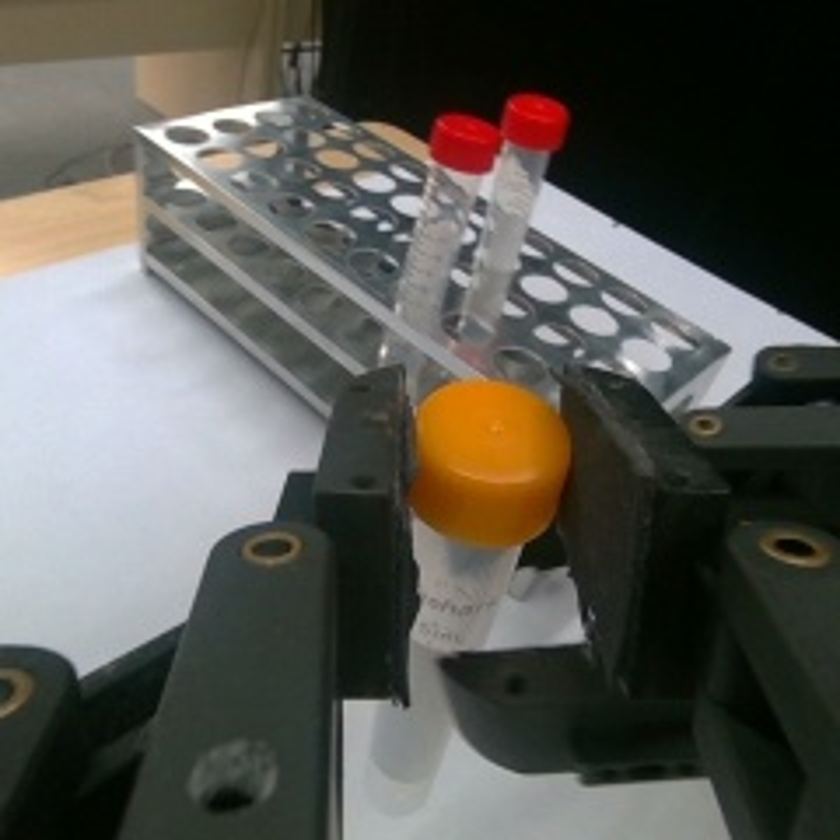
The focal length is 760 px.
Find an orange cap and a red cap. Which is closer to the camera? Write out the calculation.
Orange cap: pixel (491, 428), depth ≈ 9.6 cm
Red cap: pixel (537, 117), depth ≈ 24.8 cm
Depths: 9.6 < 24.8
Closer to the camera: orange cap
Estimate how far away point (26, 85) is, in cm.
208.7
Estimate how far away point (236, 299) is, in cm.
33.5
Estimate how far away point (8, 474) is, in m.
0.268
